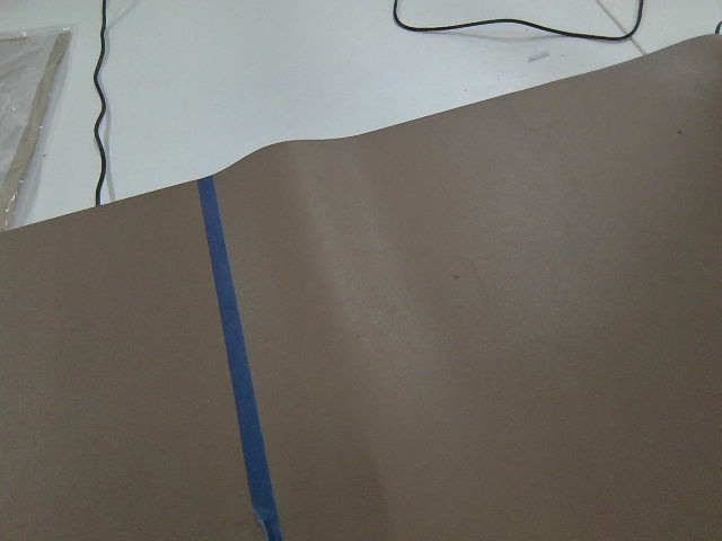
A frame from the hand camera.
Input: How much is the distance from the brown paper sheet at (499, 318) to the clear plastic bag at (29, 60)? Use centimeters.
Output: 57.5
